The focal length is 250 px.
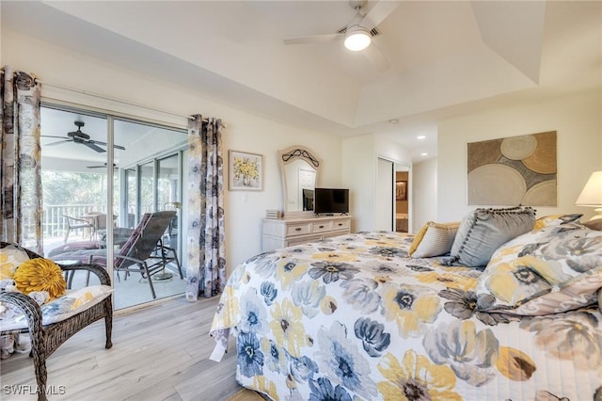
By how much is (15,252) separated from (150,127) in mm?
1599

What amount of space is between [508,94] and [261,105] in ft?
9.52

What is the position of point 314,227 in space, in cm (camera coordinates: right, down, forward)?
(21, 41, 377)

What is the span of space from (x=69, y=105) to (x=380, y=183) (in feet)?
15.3

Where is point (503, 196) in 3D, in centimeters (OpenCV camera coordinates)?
(262, -5, 320)

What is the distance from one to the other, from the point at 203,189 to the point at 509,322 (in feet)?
9.23

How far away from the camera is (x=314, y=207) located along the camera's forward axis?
13.7ft

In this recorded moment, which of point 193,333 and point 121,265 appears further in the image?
point 121,265

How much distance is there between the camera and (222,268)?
2998mm

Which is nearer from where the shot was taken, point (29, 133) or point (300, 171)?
point (29, 133)

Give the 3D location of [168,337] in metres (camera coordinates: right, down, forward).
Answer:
(-1.09, 1.13, 2.04)

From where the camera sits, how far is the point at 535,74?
2.44 meters

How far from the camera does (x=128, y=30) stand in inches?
75.4

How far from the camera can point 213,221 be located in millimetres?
2910

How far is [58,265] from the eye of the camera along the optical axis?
174 centimetres

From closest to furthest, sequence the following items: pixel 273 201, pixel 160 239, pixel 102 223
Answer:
pixel 102 223 → pixel 160 239 → pixel 273 201

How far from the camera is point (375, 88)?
12.0 feet

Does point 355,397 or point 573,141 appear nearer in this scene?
point 355,397

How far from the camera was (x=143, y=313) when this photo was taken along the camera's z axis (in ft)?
8.07

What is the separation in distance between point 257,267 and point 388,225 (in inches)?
169

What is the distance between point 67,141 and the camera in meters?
2.25

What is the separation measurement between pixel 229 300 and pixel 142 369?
786 millimetres

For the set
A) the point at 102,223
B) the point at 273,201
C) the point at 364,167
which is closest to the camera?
the point at 102,223
